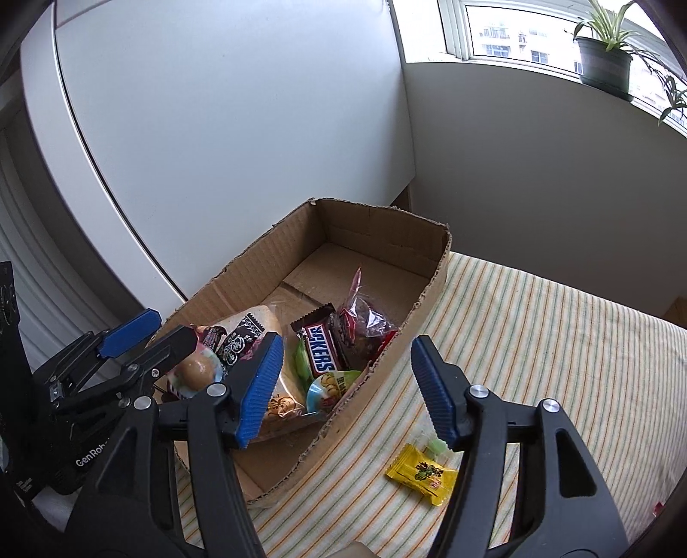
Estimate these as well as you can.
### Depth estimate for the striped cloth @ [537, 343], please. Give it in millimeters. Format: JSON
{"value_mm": 173}

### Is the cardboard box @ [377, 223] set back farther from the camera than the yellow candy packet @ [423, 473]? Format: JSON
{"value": true}

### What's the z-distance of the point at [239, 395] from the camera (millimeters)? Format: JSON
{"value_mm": 72}

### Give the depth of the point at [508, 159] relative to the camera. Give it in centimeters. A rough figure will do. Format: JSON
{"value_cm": 48}

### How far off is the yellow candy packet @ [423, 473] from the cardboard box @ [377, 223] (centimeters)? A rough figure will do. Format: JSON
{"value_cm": 22}

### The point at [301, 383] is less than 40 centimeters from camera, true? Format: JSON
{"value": true}

